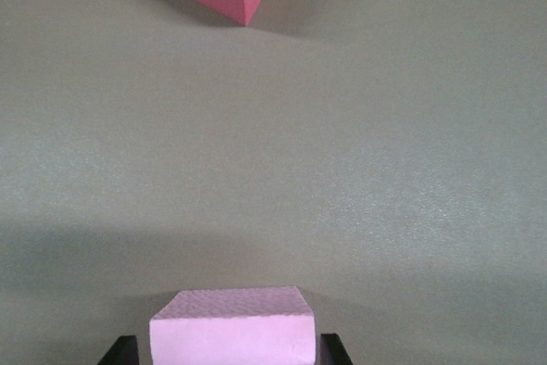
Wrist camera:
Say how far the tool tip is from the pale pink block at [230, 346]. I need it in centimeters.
around 4.7 cm

